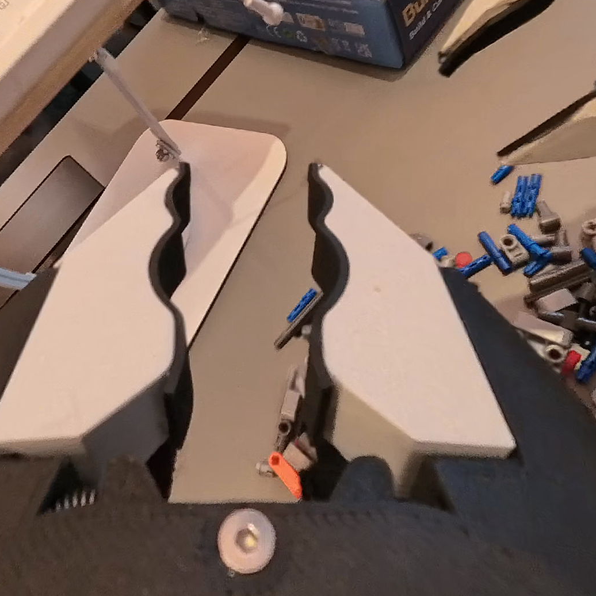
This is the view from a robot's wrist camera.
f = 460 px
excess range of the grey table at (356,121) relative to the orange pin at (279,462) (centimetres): 6.3
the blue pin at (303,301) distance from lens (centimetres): 27.7
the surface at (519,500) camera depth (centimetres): 6.5
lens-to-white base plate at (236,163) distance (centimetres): 33.9
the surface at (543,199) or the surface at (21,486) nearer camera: surface at (21,486)
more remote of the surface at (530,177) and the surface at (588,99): surface at (530,177)
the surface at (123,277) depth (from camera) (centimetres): 8.8
